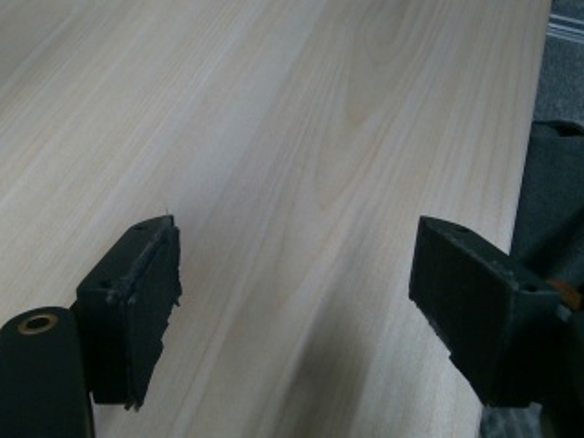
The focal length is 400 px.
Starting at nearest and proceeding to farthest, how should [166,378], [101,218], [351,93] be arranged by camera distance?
[166,378] < [101,218] < [351,93]

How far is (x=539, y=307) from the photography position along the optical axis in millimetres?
71

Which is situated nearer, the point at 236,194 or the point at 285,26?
the point at 236,194

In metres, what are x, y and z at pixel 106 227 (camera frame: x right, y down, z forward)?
(-0.071, 0.003, 0.147)

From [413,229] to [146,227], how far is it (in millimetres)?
101

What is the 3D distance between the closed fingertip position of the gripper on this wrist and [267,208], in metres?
0.04

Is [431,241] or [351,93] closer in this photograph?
[431,241]

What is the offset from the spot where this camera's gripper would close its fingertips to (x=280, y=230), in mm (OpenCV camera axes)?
(-5, -3, 36)

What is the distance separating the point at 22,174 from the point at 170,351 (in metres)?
0.10

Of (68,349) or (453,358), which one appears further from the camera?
(453,358)

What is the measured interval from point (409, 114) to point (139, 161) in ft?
0.39

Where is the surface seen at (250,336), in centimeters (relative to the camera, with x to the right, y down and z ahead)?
(-1.4, 4.0, 13.3)

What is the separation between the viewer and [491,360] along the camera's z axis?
0.249 feet

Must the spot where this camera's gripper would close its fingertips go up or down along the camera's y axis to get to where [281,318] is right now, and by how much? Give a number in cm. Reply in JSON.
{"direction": "down", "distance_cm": 2.7}

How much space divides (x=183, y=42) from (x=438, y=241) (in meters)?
0.16

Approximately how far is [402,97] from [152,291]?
145mm

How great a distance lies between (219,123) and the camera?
6.72 inches

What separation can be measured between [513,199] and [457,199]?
2.2 cm

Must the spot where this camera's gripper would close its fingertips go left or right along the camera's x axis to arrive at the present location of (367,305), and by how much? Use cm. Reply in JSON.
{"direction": "right", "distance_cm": 2.5}

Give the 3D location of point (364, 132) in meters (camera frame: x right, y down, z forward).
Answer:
(0.030, -0.037, 0.171)

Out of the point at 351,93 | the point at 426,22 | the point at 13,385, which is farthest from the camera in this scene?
the point at 426,22

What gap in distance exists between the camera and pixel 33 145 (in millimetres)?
162

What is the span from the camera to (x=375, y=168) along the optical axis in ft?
0.54

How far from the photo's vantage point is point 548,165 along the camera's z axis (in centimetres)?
27.5

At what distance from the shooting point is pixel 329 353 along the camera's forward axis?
0.13 m

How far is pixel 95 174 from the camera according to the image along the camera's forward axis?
15.7 centimetres

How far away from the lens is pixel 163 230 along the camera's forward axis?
8.9 centimetres
